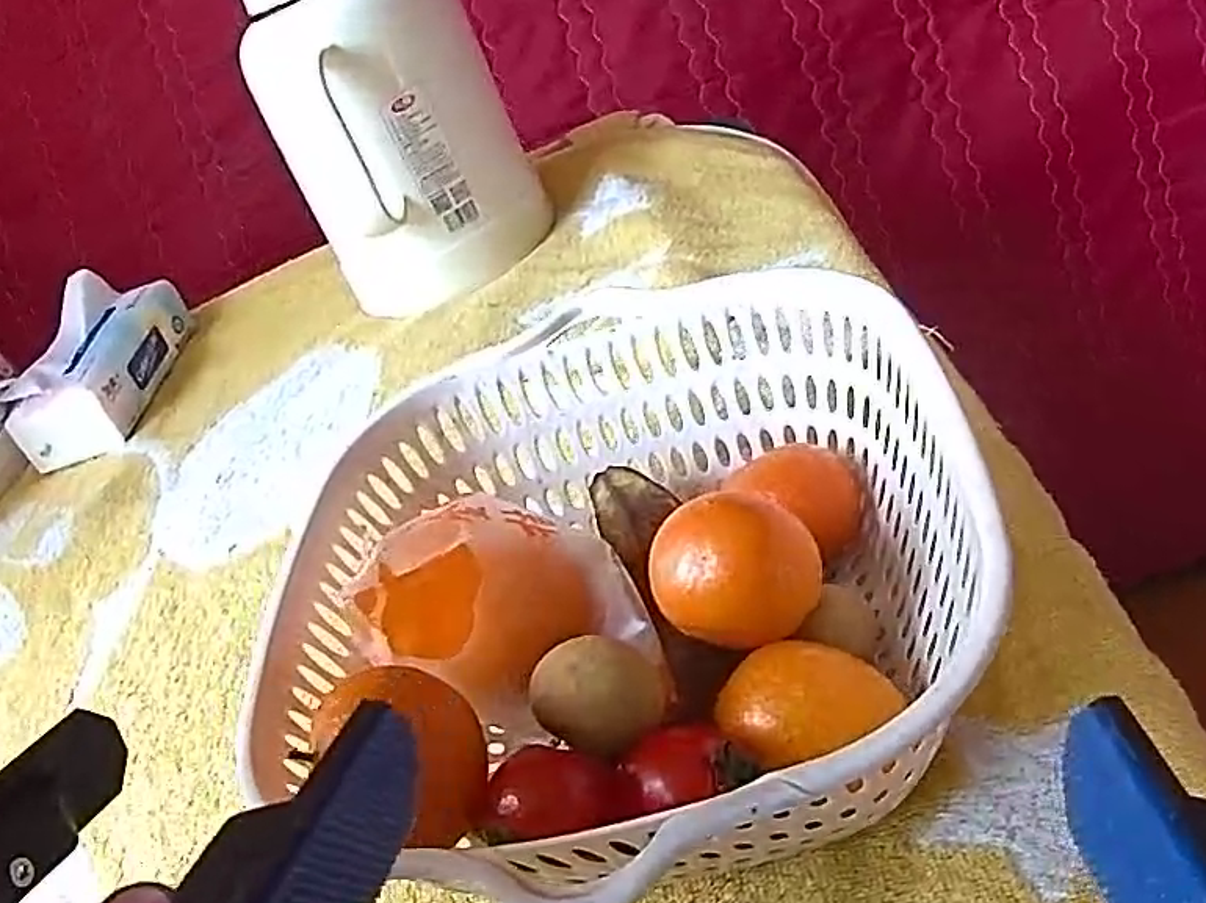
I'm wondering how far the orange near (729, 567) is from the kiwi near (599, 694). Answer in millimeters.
39 mm
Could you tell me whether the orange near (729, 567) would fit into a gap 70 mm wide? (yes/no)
yes
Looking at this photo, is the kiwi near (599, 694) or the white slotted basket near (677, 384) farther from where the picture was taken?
the white slotted basket
